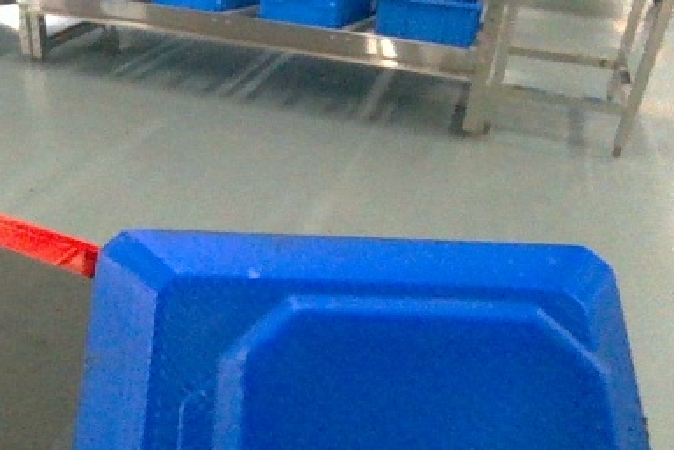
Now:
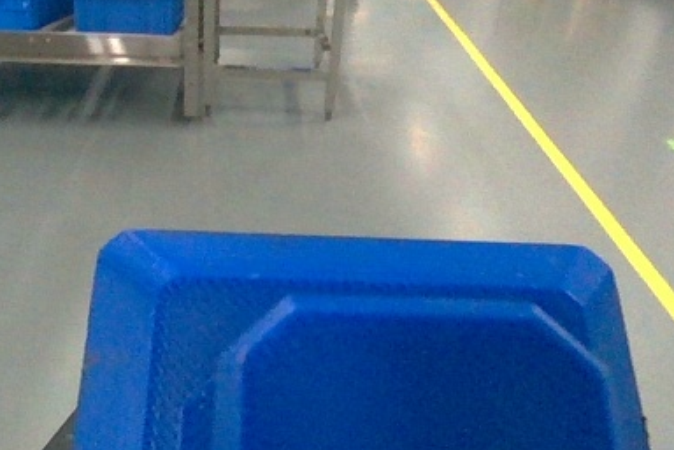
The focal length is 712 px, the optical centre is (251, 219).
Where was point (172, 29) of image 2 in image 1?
[468, 42]
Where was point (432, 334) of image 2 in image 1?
on the gripper
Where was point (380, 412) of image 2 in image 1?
on the gripper
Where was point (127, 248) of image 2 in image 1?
on the gripper
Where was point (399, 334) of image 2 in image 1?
on the gripper
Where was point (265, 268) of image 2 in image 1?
on the gripper
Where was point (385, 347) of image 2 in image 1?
on the gripper
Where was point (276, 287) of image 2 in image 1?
on the gripper
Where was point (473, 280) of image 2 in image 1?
on the gripper
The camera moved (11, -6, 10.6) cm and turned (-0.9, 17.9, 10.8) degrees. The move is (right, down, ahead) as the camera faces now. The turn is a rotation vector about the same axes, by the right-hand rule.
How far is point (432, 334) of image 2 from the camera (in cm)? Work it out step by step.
In image 1: it moves with the camera, so can't triangulate
Depth ≈ 6.1 cm
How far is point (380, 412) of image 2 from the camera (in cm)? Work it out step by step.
In image 1: it moves with the camera, so can't triangulate
Depth ≈ 6.1 cm
